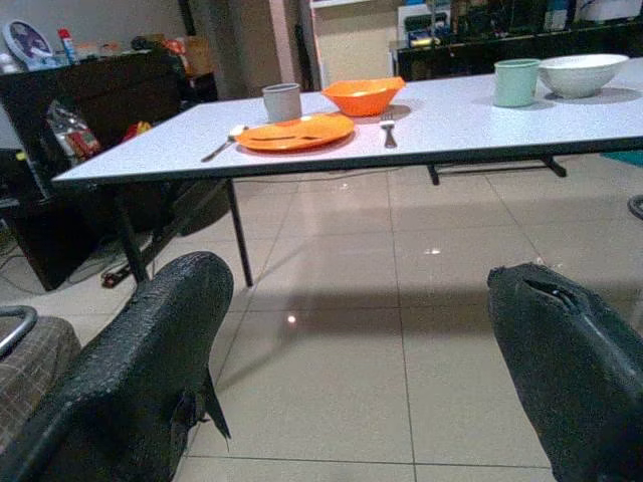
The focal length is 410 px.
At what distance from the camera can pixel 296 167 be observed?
2.186ft

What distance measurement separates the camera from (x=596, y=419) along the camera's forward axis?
0.065 metres

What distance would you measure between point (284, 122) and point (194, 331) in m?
0.838

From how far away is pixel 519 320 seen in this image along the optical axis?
0.086m

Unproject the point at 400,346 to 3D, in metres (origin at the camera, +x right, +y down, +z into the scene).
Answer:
(0.218, 0.300, 1.204)

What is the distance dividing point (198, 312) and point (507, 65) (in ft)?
2.881

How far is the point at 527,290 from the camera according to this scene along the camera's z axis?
83 millimetres

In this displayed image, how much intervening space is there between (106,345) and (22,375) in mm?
871

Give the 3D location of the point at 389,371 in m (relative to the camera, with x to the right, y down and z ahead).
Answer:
(0.175, 0.348, 1.132)

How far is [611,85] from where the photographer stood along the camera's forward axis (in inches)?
34.02

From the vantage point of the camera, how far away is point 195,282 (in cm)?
8.3

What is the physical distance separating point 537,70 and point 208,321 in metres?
0.885

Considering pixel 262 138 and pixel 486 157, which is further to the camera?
pixel 262 138

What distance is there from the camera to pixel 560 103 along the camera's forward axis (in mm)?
784

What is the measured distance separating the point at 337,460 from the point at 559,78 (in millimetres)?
924

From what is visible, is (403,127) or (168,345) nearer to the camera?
(168,345)

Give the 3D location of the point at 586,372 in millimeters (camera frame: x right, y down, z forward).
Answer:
(42, 21, 66)

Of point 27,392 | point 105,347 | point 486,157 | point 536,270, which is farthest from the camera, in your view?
point 27,392

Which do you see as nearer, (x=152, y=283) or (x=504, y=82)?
(x=152, y=283)

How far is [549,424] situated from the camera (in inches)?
3.05

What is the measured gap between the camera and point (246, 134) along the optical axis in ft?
2.629

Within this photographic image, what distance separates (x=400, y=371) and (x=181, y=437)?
1.125 m

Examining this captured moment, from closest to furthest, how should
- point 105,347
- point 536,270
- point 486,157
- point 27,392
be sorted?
point 105,347 < point 536,270 < point 486,157 < point 27,392
